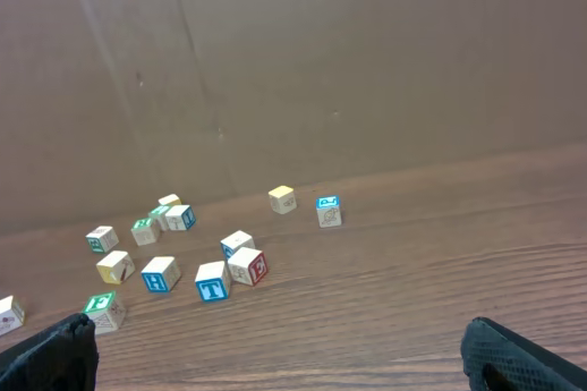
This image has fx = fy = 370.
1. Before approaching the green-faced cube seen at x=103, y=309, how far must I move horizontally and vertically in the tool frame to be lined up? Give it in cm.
Left: 19.5 cm; down: 19.1 cm.
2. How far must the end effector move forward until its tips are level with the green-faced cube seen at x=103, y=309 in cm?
22.9 cm.
